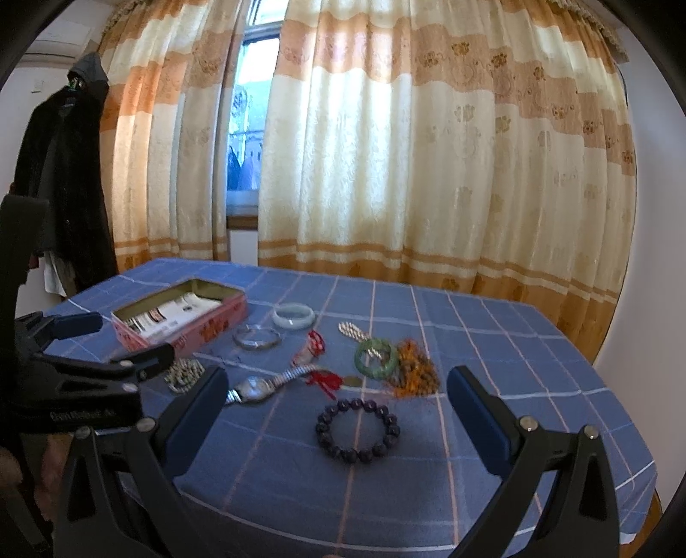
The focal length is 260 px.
**Question:** What is the true 3D distance from the surface at (x=463, y=155) to the surface at (x=251, y=139)?
**Answer:** roughly 94.5 cm

**Question:** What is the true 3D distance from the surface at (x=274, y=307) to the surface at (x=464, y=389)?
**Answer:** roughly 41.6 cm

**Question:** What is the true 3D distance from the surface at (x=263, y=368) to the surface at (x=477, y=123)?
**Answer:** roughly 101.5 cm

**Question:** In terms of depth, which comes first from the camera: the surface at (x=251, y=139) or the surface at (x=263, y=368)?
**Answer:** the surface at (x=263, y=368)

**Question:** How far from the camera would you say the surface at (x=185, y=451) is?
**Answer:** roughly 6.3 cm

**Question:** What depth would a depth sensor at the camera report for the surface at (x=477, y=123)?
**Answer:** roughly 70.2 cm

**Question:** How far does the surface at (x=274, y=307) lie from the point of view of this shot?
**Answer:** roughly 47.2 cm

